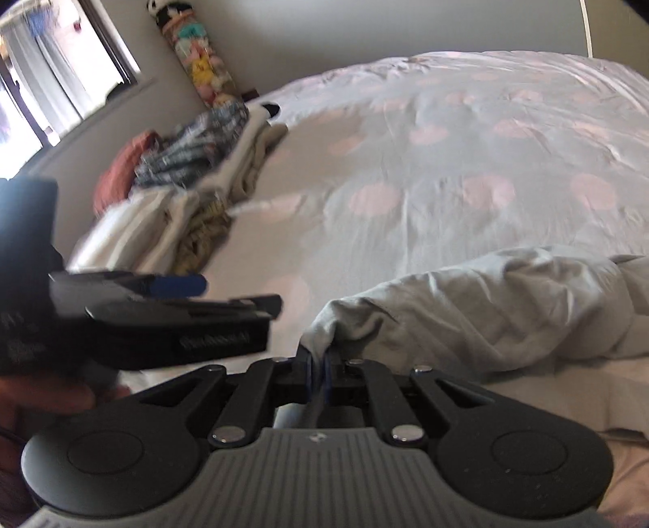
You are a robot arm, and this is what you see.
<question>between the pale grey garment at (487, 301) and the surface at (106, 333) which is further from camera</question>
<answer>The pale grey garment at (487, 301), it's more distant.</answer>
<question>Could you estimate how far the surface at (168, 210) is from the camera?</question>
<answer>The surface at (168, 210) sits about 17.3 inches away.</answer>
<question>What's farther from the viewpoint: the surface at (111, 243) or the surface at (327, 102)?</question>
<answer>That would be the surface at (327, 102).</answer>
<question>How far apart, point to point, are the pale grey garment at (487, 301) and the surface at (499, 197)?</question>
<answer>They're about 8.8 inches apart.</answer>
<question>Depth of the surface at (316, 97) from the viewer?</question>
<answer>The depth is 32.5 inches.</answer>
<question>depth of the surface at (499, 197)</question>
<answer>Depth: 12.3 inches.</answer>
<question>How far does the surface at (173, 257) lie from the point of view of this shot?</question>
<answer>Looks like 16.6 inches.</answer>
